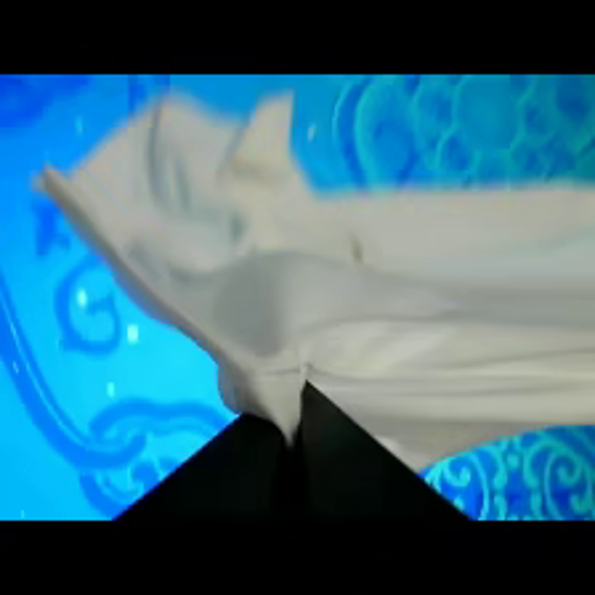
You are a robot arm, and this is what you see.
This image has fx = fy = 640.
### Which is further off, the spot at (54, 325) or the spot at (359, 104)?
the spot at (359, 104)

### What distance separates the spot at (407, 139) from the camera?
58.8 cm

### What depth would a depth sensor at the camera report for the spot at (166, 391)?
47.2 cm

